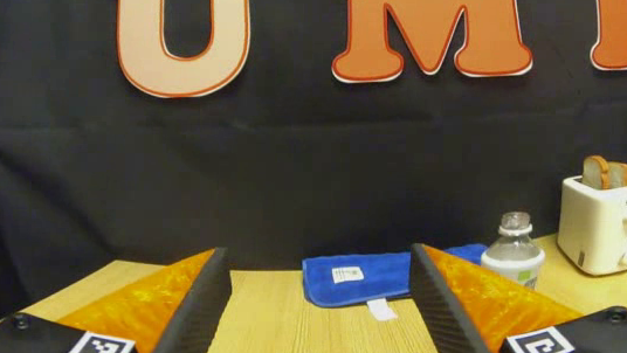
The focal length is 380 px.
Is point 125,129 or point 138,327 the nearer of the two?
point 138,327

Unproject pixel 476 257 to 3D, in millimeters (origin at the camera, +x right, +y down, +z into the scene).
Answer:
(263, 164, 567)

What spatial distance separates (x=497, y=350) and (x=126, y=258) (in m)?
0.752

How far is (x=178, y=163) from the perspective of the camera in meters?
0.627

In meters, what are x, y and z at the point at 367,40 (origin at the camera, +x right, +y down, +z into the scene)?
(0.088, -0.243, 0.552)

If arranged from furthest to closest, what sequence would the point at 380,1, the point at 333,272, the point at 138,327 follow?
the point at 333,272, the point at 380,1, the point at 138,327

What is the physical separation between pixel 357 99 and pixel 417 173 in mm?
174

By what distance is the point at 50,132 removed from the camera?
60.1 centimetres

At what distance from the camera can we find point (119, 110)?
60.5cm

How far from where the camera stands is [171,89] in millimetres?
591

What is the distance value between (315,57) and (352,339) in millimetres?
481

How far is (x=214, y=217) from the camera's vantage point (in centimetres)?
65.3

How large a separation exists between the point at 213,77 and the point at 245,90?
60mm

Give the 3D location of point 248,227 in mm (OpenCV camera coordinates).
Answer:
(-113, 106, 655)

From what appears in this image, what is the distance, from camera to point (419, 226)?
643mm

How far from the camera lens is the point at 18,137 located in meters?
0.585

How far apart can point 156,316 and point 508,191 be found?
2.116 ft

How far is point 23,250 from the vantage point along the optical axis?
636 mm

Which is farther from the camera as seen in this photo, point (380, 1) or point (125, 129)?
point (125, 129)

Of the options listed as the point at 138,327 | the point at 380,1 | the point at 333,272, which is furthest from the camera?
the point at 333,272

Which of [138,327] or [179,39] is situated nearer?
[138,327]

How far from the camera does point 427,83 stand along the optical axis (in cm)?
57.0

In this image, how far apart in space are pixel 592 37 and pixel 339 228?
595 millimetres
